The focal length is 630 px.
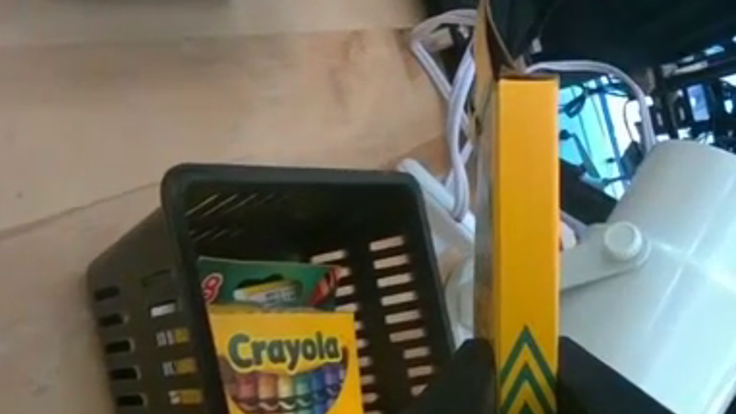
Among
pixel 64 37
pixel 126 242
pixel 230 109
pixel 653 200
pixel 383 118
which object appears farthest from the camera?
pixel 383 118

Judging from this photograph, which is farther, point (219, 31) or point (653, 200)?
point (653, 200)

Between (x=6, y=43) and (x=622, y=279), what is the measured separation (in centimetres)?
23.7

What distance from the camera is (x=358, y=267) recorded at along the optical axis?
235 millimetres

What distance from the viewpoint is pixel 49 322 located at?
168 millimetres

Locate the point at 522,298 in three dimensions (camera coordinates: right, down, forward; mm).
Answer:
(21, 12, 83)

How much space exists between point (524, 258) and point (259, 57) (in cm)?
20.0

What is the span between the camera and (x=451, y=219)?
28.8cm

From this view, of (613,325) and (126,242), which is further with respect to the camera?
(613,325)

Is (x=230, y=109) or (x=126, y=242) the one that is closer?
(x=126, y=242)

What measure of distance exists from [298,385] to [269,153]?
0.312 feet

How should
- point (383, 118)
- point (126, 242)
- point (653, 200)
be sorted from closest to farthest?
point (126, 242), point (653, 200), point (383, 118)

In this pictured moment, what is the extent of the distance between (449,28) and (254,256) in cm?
23.5

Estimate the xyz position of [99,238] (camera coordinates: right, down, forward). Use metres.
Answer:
(-0.073, 0.009, 0.185)

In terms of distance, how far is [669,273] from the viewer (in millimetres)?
261

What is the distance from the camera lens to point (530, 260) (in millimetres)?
83

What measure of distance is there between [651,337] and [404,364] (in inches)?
4.53

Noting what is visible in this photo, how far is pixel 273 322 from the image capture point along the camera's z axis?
0.20 meters

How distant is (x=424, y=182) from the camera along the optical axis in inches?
11.63

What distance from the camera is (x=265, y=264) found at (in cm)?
20.6

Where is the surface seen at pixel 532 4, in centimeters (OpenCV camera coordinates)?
(11.0, -13.5, 41.6)

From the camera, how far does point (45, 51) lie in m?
0.19
